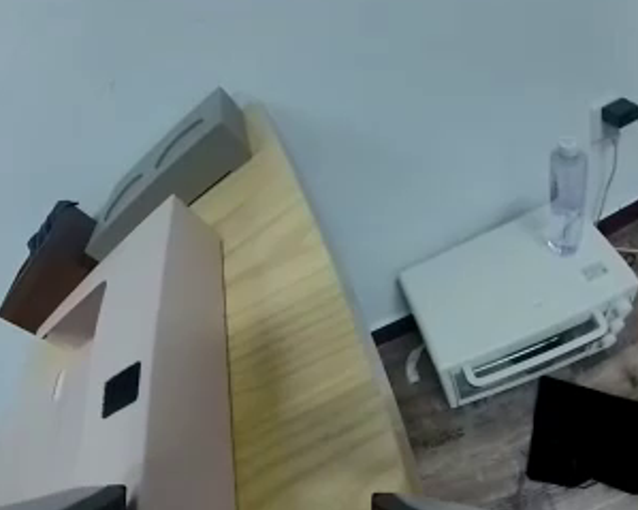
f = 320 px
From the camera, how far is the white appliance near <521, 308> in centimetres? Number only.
58.4
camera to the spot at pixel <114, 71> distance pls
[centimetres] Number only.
39.6
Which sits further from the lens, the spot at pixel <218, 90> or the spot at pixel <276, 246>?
spot at pixel <218, 90>
